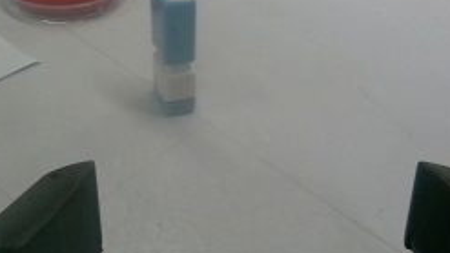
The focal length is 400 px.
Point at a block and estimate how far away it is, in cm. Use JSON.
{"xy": [173, 77], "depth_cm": 18.3}
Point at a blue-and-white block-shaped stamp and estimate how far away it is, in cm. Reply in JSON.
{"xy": [173, 4], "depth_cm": 15.8}
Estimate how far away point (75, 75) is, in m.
0.21
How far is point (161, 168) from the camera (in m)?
0.18
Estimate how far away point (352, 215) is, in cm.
17.2
